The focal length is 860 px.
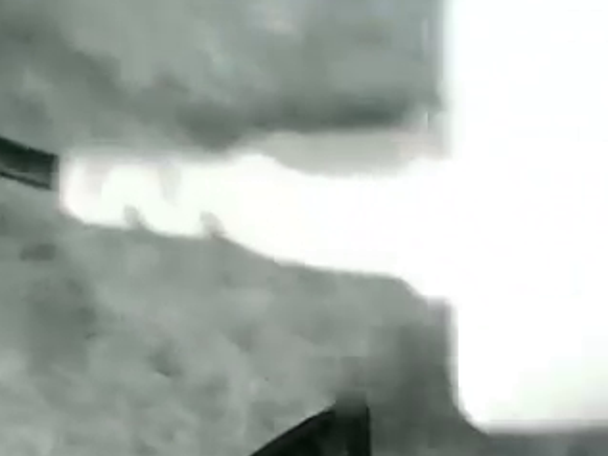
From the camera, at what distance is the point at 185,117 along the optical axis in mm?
105

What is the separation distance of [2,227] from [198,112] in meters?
0.030

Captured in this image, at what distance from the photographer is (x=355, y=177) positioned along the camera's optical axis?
9.5 cm

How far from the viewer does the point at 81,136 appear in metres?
0.109

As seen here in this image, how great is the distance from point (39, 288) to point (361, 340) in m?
0.042

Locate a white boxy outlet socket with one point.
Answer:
(572,142)

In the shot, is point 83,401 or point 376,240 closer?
point 376,240

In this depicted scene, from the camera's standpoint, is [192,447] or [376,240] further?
[192,447]

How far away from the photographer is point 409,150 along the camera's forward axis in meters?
0.094

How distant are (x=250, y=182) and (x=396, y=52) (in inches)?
0.86

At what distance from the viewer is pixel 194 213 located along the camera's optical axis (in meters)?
0.103

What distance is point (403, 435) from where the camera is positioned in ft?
0.386

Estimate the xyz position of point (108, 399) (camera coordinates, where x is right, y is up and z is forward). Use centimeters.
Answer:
(-2.6, -2.4, 12.3)

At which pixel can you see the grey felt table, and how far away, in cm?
(43,409), 12.6 cm

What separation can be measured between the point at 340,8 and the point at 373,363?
4.5cm

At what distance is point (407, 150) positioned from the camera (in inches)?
3.71

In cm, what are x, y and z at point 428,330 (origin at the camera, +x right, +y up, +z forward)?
(1.6, -1.3, 11.0)

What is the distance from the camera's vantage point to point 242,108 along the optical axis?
103mm
